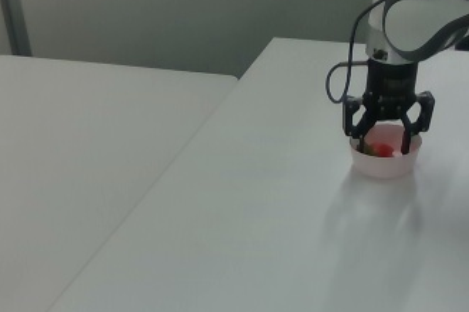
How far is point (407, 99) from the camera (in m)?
1.342
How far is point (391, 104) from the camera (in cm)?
134.4
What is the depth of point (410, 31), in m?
1.115
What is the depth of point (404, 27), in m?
1.117
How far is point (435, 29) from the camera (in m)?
1.099
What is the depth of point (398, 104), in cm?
133.8
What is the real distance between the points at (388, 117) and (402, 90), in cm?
6.4
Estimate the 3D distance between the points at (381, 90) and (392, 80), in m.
0.024
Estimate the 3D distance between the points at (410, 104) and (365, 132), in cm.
8.0
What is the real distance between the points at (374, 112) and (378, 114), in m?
0.007
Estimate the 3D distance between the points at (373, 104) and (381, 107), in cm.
1.4
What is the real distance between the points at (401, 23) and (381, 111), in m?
0.236
